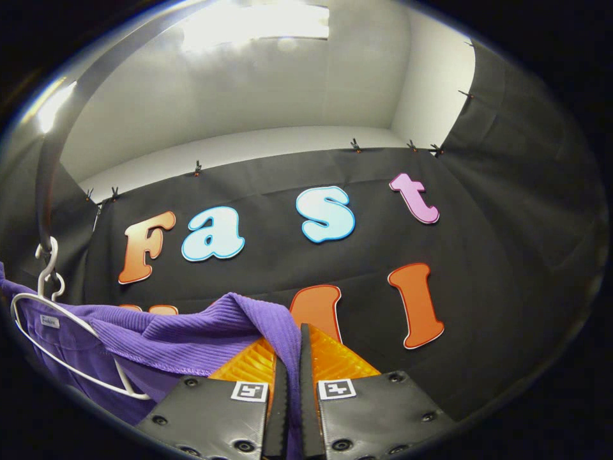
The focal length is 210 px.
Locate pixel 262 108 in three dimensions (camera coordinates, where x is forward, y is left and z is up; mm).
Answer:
(1582, 386, 1291)

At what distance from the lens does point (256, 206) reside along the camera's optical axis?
740mm

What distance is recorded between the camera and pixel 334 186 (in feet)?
2.575

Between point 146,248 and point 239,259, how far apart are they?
424mm

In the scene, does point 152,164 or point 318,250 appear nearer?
point 318,250

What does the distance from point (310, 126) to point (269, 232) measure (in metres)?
1.660

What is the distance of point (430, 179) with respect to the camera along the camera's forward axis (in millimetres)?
850

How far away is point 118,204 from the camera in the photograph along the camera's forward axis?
0.764 m

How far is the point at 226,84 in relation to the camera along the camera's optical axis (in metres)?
1.250

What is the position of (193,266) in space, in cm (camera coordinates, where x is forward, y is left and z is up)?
(61.4, 38.5, -13.9)

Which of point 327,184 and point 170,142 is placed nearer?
point 327,184

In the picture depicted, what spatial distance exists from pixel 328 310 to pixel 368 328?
13.9 centimetres

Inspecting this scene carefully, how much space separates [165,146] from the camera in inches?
64.33

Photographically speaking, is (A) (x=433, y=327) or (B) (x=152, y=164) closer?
(A) (x=433, y=327)

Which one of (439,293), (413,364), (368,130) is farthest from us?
(368,130)

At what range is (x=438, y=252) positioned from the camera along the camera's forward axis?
65.1 cm

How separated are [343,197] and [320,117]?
1.534 meters

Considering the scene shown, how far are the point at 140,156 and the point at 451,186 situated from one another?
277.7 cm

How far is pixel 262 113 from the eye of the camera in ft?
5.363

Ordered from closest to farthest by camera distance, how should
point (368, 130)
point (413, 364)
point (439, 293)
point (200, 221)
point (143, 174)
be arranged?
point (413, 364) < point (439, 293) < point (200, 221) < point (143, 174) < point (368, 130)

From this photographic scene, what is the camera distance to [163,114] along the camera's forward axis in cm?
129.4

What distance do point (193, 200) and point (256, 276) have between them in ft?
1.602

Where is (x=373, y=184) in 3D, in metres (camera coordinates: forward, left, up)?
(0.804, -0.279, 0.215)
